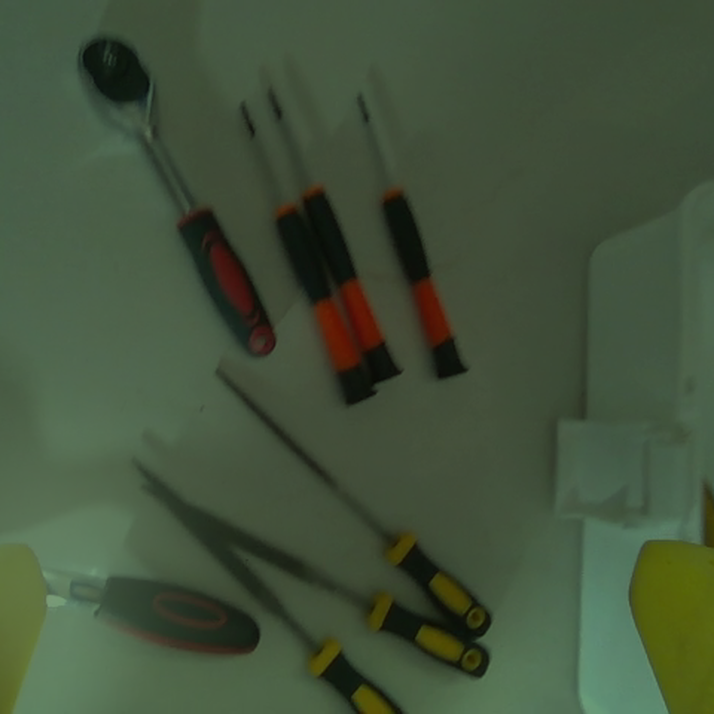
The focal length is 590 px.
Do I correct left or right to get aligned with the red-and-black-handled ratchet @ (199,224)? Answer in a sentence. I'd say left.
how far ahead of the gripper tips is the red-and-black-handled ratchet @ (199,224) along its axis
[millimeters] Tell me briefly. Looks like 175 millimetres.
